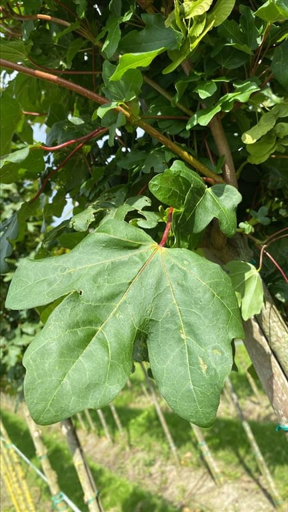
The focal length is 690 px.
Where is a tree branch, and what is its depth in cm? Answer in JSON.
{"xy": [223, 151], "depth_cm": 64.2}
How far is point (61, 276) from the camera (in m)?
0.551
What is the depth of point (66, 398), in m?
0.511
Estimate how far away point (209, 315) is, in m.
0.538
